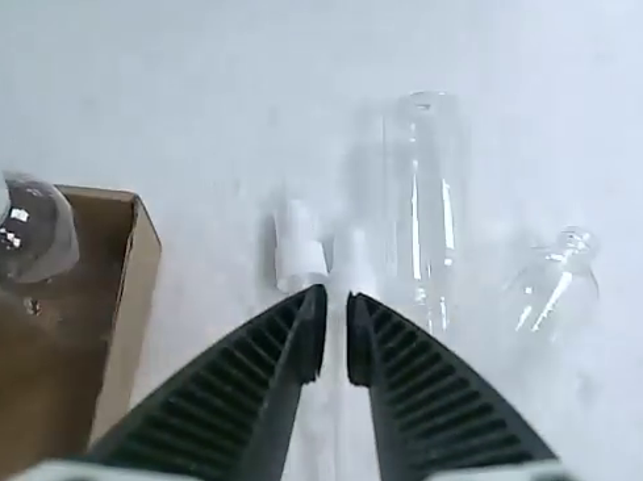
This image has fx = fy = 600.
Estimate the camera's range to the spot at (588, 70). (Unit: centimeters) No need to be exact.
33 centimeters
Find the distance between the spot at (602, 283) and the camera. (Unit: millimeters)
281 millimeters
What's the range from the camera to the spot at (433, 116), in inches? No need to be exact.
12 inches
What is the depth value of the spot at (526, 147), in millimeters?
308 millimeters
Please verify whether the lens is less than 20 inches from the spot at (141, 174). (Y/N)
Y
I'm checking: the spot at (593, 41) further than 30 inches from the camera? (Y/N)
N
